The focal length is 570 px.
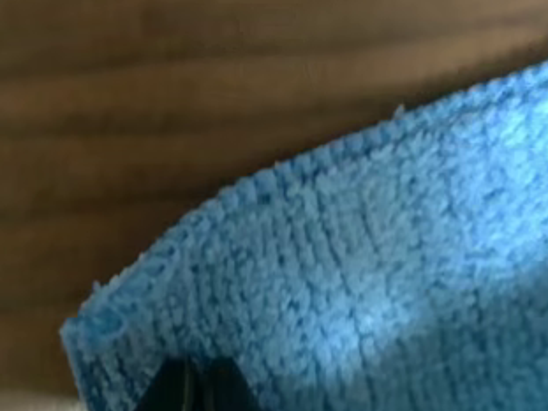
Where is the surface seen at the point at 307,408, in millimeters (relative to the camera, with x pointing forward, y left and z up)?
(101, -5, -35)

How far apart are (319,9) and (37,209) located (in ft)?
0.168

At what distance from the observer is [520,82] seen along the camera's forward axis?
9.5 cm

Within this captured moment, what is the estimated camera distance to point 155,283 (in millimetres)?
86

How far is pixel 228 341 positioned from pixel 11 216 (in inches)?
1.53

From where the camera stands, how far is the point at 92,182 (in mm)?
82

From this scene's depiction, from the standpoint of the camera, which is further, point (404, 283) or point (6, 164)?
point (404, 283)

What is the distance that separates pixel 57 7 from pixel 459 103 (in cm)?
6.2

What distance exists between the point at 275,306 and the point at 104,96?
4.2 cm

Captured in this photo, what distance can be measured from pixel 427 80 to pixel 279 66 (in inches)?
0.95

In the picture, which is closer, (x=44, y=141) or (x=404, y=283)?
(x=44, y=141)

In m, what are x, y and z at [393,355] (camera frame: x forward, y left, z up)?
(0.104, -0.020, -0.026)

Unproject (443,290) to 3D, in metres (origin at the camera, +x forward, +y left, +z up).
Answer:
(0.103, -0.028, -0.014)

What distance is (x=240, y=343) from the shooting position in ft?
0.306

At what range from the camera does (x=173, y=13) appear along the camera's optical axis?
3.12 inches

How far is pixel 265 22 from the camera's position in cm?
8.3

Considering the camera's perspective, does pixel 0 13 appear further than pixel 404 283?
No

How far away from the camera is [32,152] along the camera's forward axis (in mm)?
79

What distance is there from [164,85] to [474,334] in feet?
0.229

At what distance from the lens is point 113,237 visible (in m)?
0.085

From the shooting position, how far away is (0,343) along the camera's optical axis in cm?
8.5
